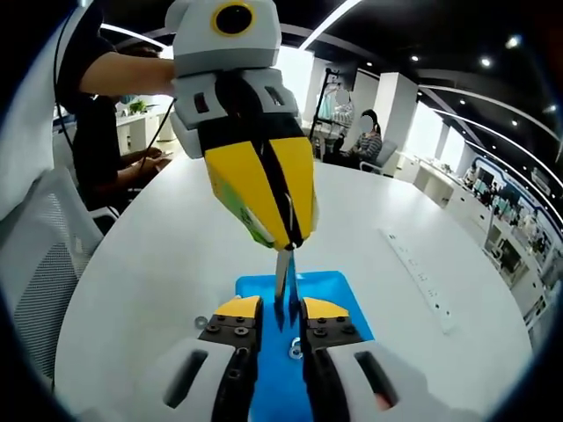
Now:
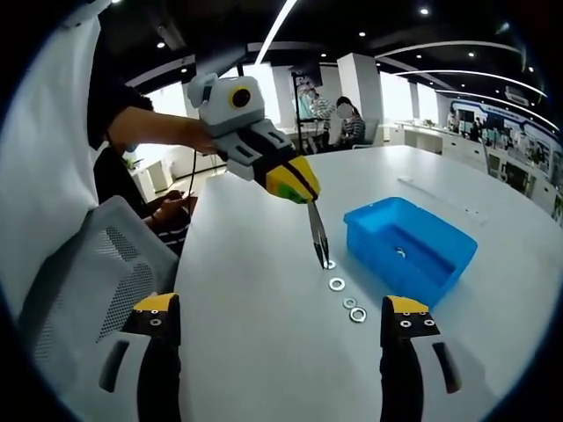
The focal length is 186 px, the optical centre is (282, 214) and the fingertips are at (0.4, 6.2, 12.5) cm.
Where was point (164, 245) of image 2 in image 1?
[93, 221]
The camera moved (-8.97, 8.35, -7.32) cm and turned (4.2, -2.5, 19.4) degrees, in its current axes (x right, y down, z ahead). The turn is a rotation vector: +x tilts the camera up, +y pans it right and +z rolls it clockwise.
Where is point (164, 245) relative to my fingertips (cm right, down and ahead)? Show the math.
Same point in image 1: (93, 221)
Lens distortion: too large to triangulate
Depth by eye ~ 27.3 cm
Right of the camera ~ -20.3 cm
Down from the camera ~ 5.4 cm
From the fingertips = (right, down, depth) - fingertips = (-20.3, 5.4, 27.3) - (0.4, 6.2, 12.5) = (-20.7, -0.8, 14.8) cm
If I closed now, would that point be between the fingertips? no
